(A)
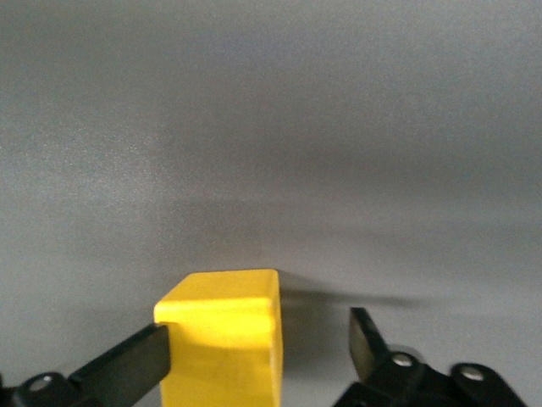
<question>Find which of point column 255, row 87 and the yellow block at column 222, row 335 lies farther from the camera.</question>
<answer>point column 255, row 87</answer>
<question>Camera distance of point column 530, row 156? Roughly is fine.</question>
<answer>0.17 m</answer>
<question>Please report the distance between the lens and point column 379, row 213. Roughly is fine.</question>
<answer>0.17 m</answer>
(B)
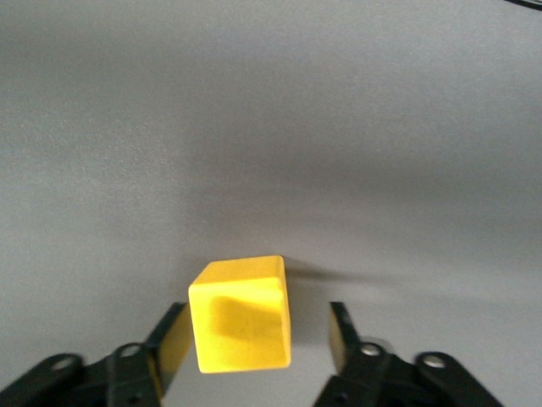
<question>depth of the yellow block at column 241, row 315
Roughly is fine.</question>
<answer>0.17 m</answer>
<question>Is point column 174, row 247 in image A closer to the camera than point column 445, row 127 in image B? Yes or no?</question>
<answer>yes</answer>
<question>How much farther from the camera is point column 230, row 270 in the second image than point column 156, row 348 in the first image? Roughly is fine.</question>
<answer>0.06 m</answer>
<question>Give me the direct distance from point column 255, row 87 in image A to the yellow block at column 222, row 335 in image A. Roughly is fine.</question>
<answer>0.12 m</answer>
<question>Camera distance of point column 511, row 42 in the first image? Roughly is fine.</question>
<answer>0.17 m</answer>
